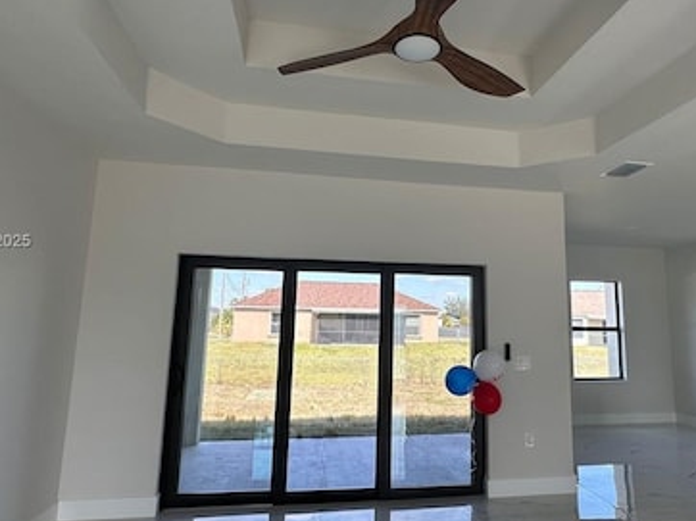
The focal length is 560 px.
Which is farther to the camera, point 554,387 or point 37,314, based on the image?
point 554,387

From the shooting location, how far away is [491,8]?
121 inches

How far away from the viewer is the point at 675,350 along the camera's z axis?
8.18 m

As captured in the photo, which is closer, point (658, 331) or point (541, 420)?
point (541, 420)

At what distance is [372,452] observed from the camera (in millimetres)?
4777

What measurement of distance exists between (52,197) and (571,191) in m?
4.24

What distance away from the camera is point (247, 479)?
15.3 ft

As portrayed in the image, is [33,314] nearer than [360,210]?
Yes

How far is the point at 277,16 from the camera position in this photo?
130 inches

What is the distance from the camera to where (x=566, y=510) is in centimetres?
433

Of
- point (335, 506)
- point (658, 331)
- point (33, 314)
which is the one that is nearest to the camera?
point (33, 314)

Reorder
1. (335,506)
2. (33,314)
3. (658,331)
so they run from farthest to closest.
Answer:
(658,331) → (335,506) → (33,314)

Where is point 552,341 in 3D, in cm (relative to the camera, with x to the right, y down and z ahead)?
(186, 72, 492)

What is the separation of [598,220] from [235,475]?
4726 mm

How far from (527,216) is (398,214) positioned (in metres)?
1.23

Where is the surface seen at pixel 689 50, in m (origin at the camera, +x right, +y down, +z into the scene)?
(1.95, -1.20, 2.99)

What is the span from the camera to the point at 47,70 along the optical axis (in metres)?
3.07

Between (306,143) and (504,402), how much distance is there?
109 inches

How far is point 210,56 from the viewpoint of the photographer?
341 cm

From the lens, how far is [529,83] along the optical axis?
11.9ft

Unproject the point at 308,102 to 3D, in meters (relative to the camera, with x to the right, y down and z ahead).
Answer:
(-0.26, -1.13, 4.02)

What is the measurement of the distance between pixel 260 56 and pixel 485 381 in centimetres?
306

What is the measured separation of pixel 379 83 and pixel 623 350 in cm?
663
